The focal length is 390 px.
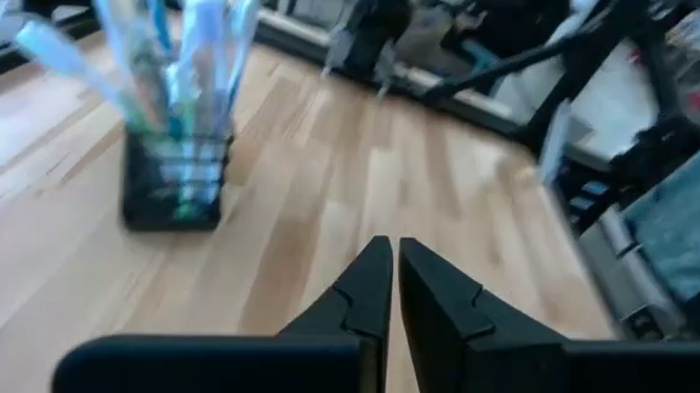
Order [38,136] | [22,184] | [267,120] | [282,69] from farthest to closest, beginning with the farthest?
1. [282,69]
2. [267,120]
3. [38,136]
4. [22,184]

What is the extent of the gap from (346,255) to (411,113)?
0.388 m

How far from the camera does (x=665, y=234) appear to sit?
87.27 inches

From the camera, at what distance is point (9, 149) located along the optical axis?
34.6 cm

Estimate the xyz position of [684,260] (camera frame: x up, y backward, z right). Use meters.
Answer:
(-0.343, -2.053, 1.803)

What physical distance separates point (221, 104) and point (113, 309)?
16.4cm

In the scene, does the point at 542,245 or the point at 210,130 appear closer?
the point at 210,130

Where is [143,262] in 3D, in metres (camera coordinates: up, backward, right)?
(-0.052, -0.311, -0.162)

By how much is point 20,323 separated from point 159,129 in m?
0.152

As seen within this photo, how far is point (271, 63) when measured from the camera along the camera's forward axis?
647 millimetres

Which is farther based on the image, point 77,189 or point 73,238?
point 77,189

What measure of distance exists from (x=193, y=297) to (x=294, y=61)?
49.5 centimetres

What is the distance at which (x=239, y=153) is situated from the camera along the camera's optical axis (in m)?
0.450

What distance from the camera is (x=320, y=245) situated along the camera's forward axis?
1.272 feet

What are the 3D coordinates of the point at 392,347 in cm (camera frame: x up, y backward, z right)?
(-12.7, -33.1, 3.6)

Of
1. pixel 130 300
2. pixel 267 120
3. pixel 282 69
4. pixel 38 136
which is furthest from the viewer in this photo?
pixel 282 69

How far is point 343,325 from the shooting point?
0.061 metres

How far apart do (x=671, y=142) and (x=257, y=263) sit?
2.639 ft

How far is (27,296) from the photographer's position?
26.4cm

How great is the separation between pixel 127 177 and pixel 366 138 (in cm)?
33.0

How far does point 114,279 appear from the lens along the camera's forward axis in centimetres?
29.3

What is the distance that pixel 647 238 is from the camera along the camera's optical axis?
2.326m
